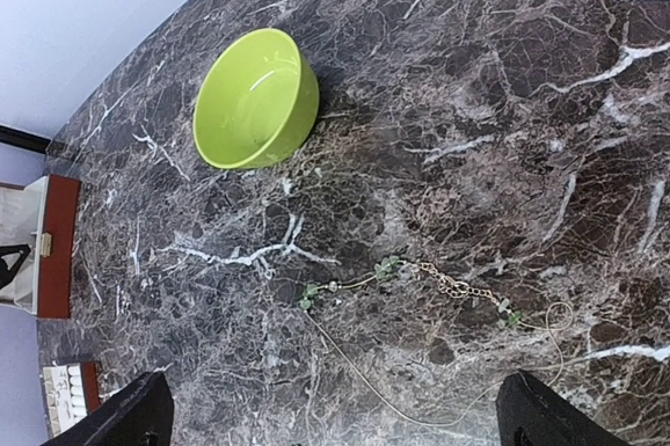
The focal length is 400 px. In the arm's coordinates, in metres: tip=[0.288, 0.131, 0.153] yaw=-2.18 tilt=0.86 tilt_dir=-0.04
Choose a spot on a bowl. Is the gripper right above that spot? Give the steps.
Bowl: at (257, 99)
Spot straight below the gripper: (468, 338)
Error right in the picture: about -0.157 m
Error up in the picture: about 0.190 m
Picture right, in the arm's axes = (cos(yaw), sin(yaw)) = (cos(-2.18), sin(-2.18)) = (-0.572, -0.820)
Picture up, in the arm's axes = (-sin(yaw), cos(yaw)) = (0.820, -0.572)
Move = error right * picture right + error up * picture up = -0.157 * (-0.572, -0.820) + 0.190 * (0.820, -0.572) = (0.246, 0.020) m
New position = tip + move = (0.288, 0.131) + (0.246, 0.020) = (0.534, 0.151) m
Length of the move = sqrt(0.246^2 + 0.020^2) = 0.247 m
Lined up (within 0.02 m)? 0.247 >= 0.02, so no
